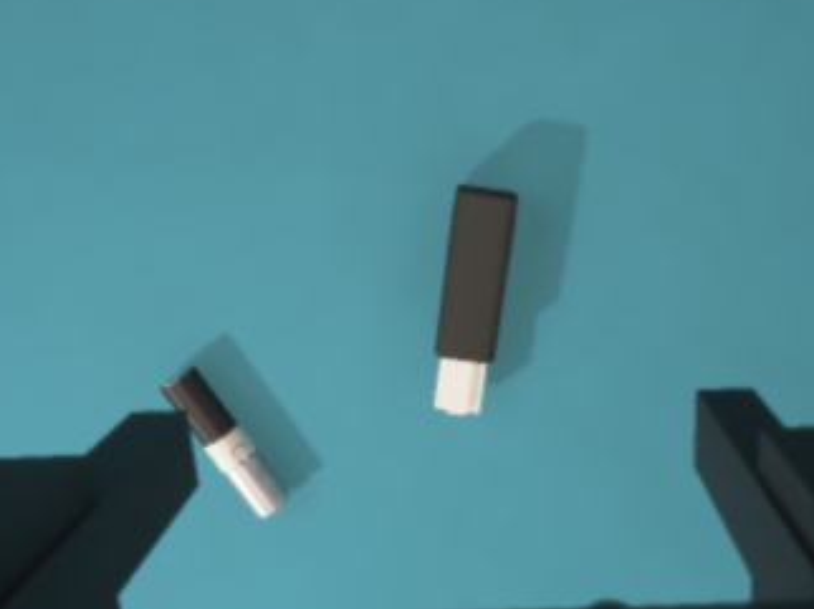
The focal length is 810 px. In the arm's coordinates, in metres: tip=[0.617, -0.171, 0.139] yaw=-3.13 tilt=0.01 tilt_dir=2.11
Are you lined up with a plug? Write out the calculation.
Plug: at (473, 294)
Spot straight below the gripper: (459, 304)
Gap right in the image ≈ 0.004 m
Gap up in the image ≈ 0.002 m
Image right, in the arm's axes = (cos(yaw), sin(yaw)) = (cos(-3.13), sin(-3.13)) = (-1.000, -0.012)
Image up, in the arm's axes = (-sin(yaw), cos(yaw)) = (0.012, -1.000)
Move = gap right * image right + gap up * image up = 0.004 * (-1.000, -0.012) + 0.002 * (0.012, -1.000) = (-0.004, -0.002) m
Goal = tip + move = (0.617, -0.171) + (-0.004, -0.002) = (0.613, -0.173) m
Distance to move = sqrt((-0.004)^2 + (-0.002)^2) = 0.004 m
Lined up (within 0.02 m)? 0.004 < 0.02, so yes
